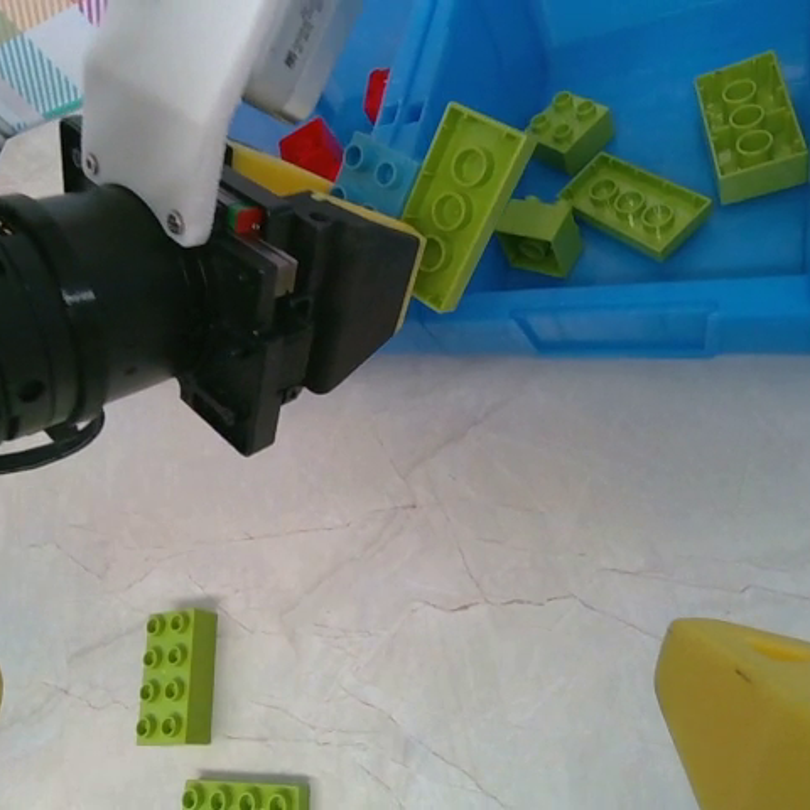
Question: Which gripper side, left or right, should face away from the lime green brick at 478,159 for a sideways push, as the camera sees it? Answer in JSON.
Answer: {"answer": "left"}

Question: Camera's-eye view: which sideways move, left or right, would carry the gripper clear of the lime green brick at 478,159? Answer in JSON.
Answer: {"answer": "left"}

